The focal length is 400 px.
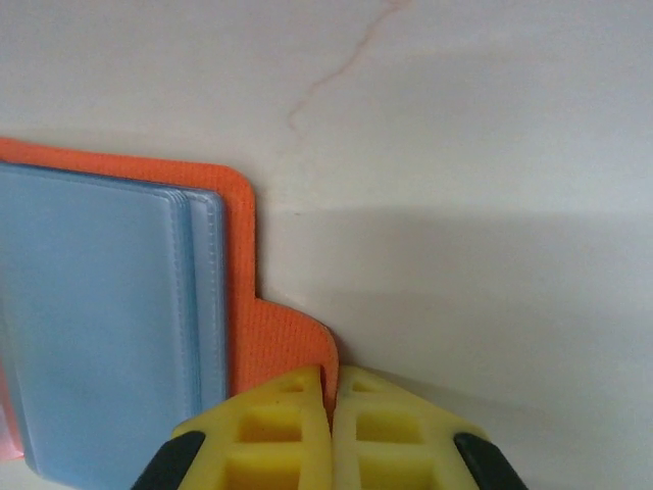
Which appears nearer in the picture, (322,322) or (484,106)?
(484,106)

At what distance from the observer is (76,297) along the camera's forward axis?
9.8 centimetres

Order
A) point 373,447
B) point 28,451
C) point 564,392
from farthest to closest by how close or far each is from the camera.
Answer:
point 28,451 → point 564,392 → point 373,447

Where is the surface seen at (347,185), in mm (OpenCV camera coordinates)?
(5, -12, 80)

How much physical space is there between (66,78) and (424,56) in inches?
3.09

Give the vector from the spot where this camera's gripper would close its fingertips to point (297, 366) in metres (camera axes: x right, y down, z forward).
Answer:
(-0.008, -0.006, -0.002)

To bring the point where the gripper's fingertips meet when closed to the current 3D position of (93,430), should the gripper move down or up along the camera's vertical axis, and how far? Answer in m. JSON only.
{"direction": "down", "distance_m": 0.019}

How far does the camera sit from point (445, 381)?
3.45 inches

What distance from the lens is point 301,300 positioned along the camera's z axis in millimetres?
91

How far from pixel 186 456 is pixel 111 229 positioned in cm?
5.4

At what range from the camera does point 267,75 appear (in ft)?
0.26

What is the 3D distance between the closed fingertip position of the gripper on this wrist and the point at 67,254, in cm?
7.0

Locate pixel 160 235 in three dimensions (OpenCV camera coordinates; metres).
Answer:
(-0.035, -0.002, 0.085)

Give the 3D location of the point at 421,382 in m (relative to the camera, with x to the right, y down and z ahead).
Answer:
(0.022, 0.031, 0.089)

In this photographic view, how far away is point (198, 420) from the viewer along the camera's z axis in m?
0.07

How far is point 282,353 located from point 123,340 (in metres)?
0.04

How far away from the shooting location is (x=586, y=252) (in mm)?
72

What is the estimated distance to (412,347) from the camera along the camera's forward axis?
0.286ft

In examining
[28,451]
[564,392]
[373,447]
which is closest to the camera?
[373,447]

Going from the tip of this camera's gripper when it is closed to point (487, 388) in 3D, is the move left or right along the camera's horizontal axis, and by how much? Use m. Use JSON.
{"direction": "right", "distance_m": 0.034}

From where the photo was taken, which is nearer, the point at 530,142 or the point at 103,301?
the point at 530,142

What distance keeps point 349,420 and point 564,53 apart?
0.07 metres

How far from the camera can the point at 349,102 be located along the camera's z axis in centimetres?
7.5

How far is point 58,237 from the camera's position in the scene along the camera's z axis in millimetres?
94

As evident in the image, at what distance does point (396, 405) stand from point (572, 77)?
0.06 meters
